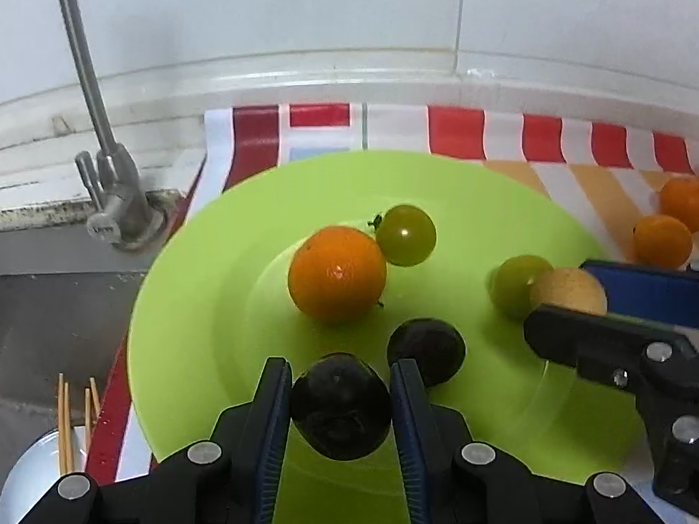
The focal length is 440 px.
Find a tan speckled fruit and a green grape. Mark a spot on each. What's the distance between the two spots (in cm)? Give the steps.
Tan speckled fruit: at (574, 288), depth ~ 12.8 cm
Green grape: at (407, 234), depth ~ 19.7 cm
Difference in the image plane ~ 5.0 cm
Depth difference = 19.7 - 12.8 = 6.9 cm
Distance = sqrt(difference in the image plane**2 + depth difference**2) = sqrt(5.0**2 + 6.9**2) = 8.5 cm
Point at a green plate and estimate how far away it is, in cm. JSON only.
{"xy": [215, 308], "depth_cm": 18.4}
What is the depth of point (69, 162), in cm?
30.2
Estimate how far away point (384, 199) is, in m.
0.24
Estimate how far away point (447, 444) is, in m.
0.08
